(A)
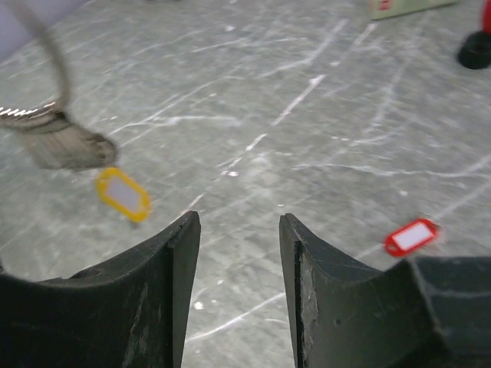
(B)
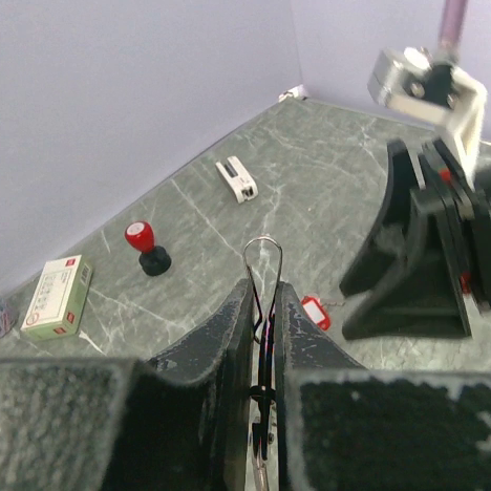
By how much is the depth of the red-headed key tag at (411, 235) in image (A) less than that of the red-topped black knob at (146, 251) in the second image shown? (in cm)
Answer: 28.1 centimetres
